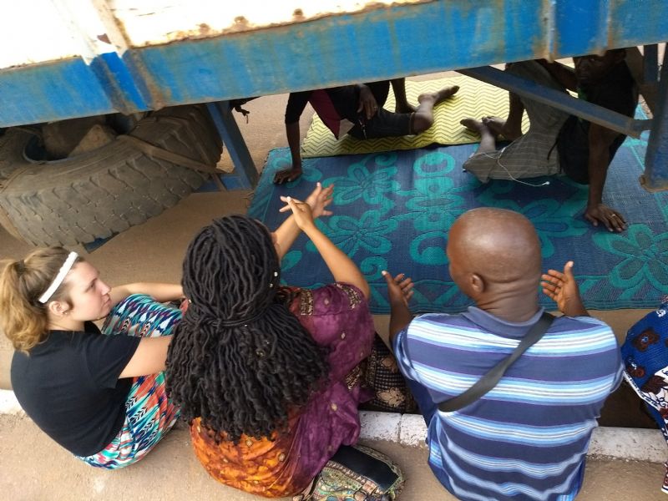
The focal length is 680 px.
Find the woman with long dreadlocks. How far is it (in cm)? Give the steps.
Pixel: (267, 356)
Edges: (275, 496), (285, 198)
Apparent span = √((285 - 275)² + (496 - 198)²) = 298 px
Real span ≈ 77.7 cm
Distance = focal length × real span / apparent span = 680 × 77.7 / 298 = 177.3 cm
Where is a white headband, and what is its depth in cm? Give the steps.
Pixel: (59, 277)
Edges: (42, 303), (76, 253)
Apparent span = √((76 - 42)² + (303 - 253)²) = 60 px
Real span ≈ 17.2 cm
Distance = focal length × real span / apparent span = 680 × 17.2 / 60 = 194.9 cm
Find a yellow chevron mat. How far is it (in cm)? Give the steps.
Pixel: (438, 132)
Edges: (301, 150), (507, 97)
Apparent span = √((507 - 301)² + (150 - 97)²) = 213 px
Real span ≈ 113.1 cm
Distance = focal length × real span / apparent span = 680 × 113.1 / 213 = 361.1 cm
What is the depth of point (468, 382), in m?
1.672
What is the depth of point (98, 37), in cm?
165.0
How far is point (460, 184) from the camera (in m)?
3.097
